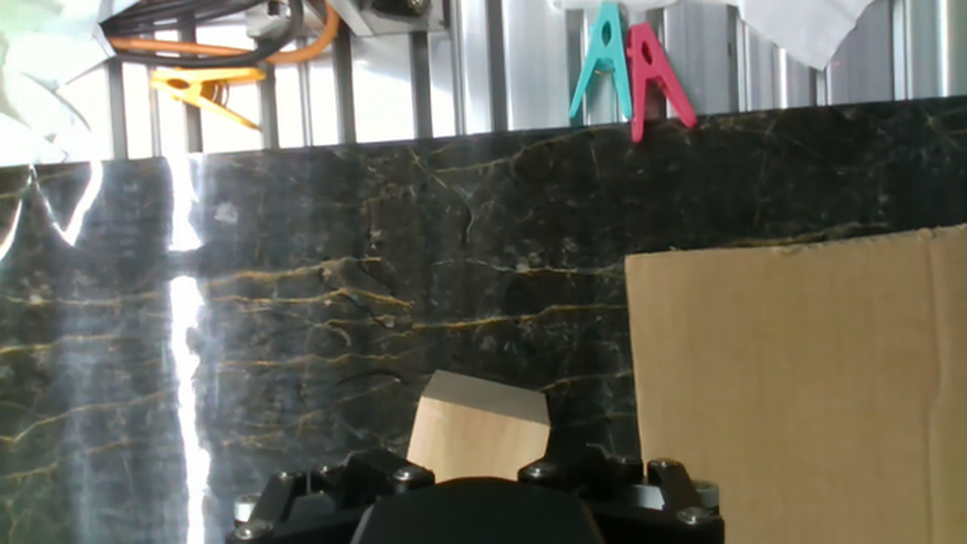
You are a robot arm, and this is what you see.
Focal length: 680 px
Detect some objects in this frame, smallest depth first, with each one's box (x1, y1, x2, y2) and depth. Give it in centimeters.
1. orange cable: [109, 2, 340, 63], 32.7 cm
2. teal clothespin: [570, 2, 633, 119], 33.5 cm
3. red clothespin: [627, 23, 697, 142], 33.8 cm
4. black cable: [116, 0, 304, 68], 34.0 cm
5. brown cardboard sheet: [626, 228, 967, 544], 34.1 cm
6. clear plastic wrap: [0, 0, 136, 166], 34.6 cm
7. orange clothespin: [151, 68, 266, 130], 34.7 cm

